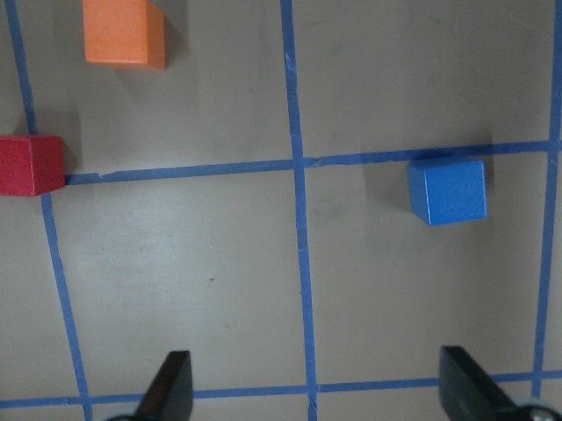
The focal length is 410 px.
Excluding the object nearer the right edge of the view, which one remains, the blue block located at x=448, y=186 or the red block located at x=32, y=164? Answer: the red block
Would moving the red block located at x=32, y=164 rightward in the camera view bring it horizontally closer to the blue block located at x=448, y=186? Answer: yes
